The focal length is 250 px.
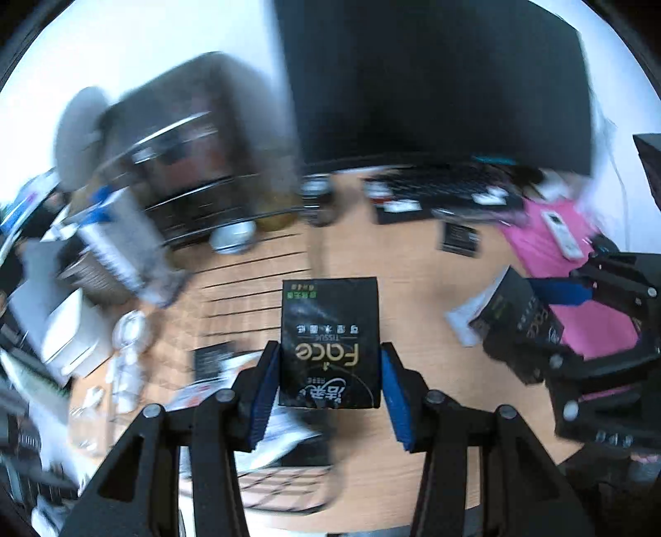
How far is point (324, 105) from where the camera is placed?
243mm

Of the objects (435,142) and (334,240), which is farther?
(334,240)

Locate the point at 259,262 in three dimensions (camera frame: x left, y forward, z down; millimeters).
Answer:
(107, 387, -28)

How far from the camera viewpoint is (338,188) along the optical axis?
18.75 inches

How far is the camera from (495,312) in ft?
0.380

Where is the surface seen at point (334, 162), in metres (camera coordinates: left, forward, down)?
(-0.009, 0.289, -0.145)

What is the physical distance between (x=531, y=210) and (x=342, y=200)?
0.383m

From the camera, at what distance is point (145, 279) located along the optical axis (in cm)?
31.0

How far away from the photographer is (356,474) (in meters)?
0.203

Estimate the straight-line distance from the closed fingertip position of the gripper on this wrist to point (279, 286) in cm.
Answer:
23.6

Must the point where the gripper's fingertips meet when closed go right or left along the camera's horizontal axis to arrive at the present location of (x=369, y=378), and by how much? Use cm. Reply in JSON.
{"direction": "right", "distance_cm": 1.8}

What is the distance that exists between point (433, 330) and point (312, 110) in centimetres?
29.7

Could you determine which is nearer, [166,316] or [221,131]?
[221,131]

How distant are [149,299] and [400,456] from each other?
0.416m

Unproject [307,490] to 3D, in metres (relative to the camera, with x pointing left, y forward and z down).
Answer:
(0.021, 0.197, 0.217)

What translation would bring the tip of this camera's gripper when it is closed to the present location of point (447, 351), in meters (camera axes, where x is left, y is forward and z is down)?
(-0.138, 0.133, 0.047)

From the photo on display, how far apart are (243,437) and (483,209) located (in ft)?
1.474

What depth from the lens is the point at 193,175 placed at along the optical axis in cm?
33.0

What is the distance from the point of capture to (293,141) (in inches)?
10.67

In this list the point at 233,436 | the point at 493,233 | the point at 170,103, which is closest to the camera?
the point at 233,436

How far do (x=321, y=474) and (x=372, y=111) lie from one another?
40.2 centimetres

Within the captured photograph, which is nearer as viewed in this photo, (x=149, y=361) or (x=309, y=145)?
(x=309, y=145)

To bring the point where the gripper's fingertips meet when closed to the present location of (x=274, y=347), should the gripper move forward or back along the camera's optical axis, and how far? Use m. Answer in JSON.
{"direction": "back", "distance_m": 0.022}

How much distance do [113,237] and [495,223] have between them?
587 millimetres

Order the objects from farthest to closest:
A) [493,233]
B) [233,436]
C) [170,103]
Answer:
[493,233] > [170,103] > [233,436]

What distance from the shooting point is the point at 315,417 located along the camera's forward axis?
21.0cm

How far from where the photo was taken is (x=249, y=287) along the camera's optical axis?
361 millimetres
